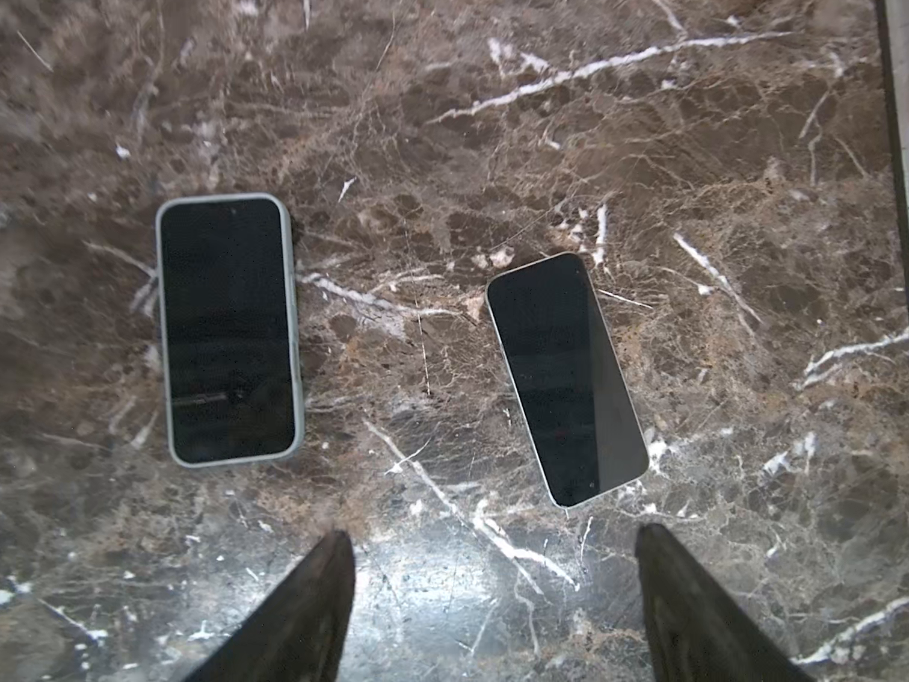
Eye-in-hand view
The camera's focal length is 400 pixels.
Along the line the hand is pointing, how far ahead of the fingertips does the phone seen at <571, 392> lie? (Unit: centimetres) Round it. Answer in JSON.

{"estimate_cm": 15}

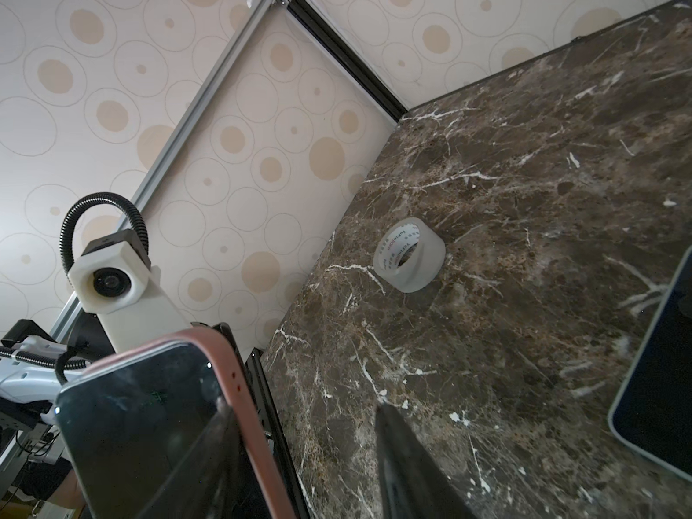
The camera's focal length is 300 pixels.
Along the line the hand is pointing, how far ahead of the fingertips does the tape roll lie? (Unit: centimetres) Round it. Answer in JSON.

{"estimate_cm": 30}

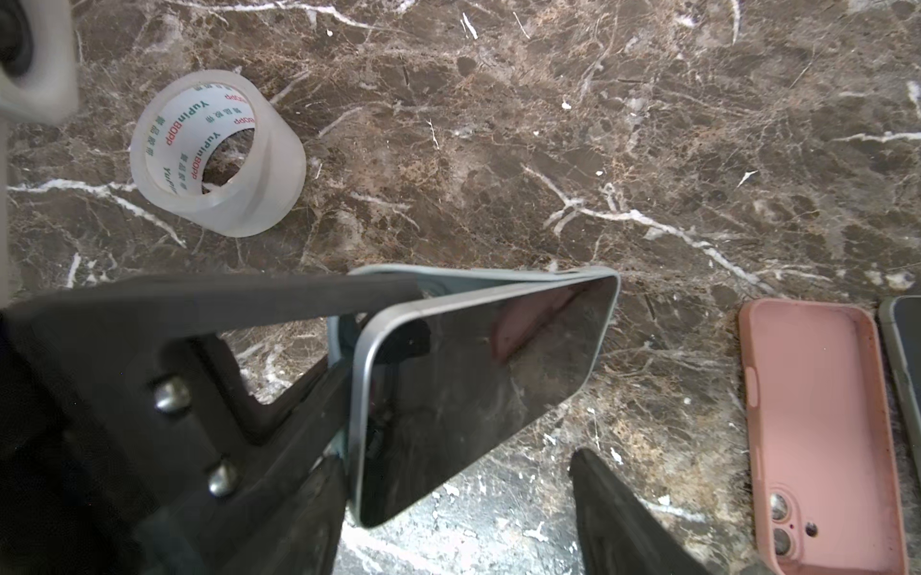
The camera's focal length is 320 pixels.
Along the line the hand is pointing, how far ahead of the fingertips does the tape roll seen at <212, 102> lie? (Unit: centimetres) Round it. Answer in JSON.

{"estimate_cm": 20}

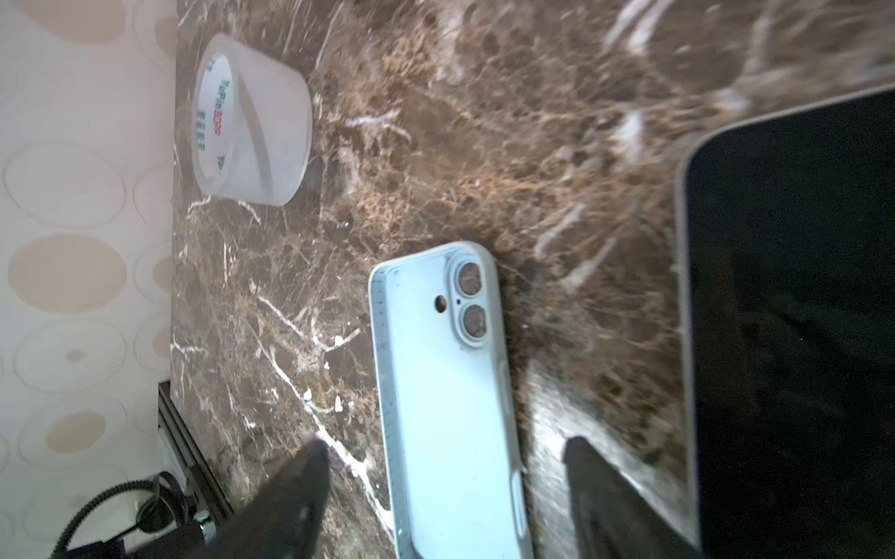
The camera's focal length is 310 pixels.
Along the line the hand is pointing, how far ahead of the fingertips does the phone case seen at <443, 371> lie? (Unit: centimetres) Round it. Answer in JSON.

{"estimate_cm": 5}

